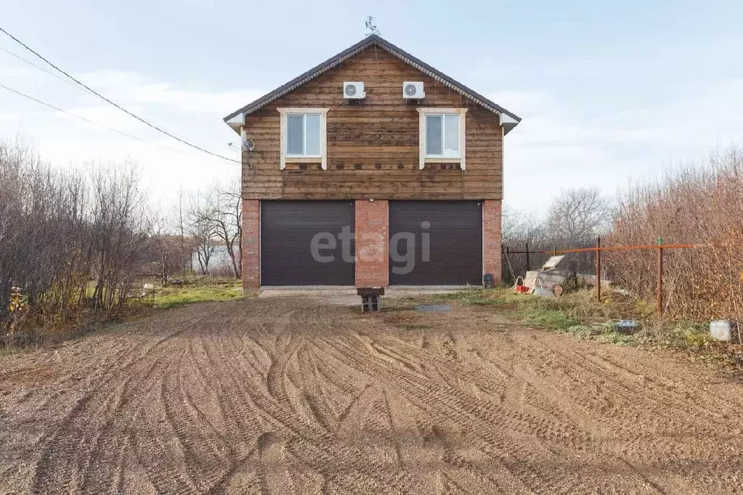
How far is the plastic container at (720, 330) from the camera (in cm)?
728.9
